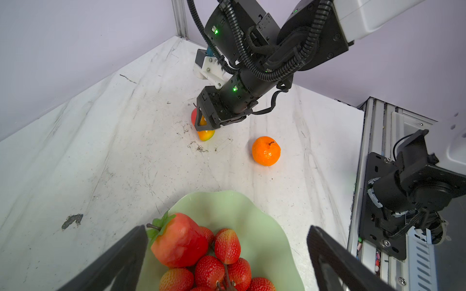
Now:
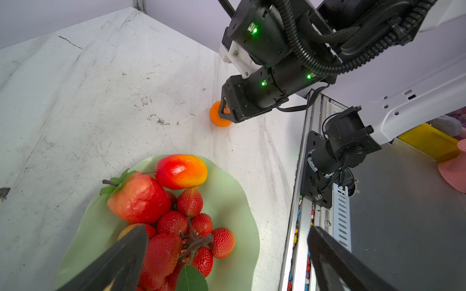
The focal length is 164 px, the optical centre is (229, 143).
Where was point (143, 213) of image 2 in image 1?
[181, 258]
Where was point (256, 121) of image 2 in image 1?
[299, 143]
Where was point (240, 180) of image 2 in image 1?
[282, 215]
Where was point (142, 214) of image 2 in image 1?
[181, 260]
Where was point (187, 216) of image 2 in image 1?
[224, 264]
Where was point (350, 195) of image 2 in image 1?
[435, 243]
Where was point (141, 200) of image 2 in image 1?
[179, 246]
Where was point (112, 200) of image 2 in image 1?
[154, 245]
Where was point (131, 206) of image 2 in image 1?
[171, 252]
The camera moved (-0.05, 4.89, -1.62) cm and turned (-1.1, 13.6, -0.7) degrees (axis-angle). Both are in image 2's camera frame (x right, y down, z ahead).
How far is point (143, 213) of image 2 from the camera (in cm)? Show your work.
Same point in image 1: (181, 258)
Lens distortion: small, but non-square pixels can throw off triangulation
Depth ≈ 20.1 cm
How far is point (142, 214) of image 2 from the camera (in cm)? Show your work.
Same point in image 1: (181, 260)
Lens distortion: small, but non-square pixels can throw off triangulation
Depth ≈ 20.1 cm
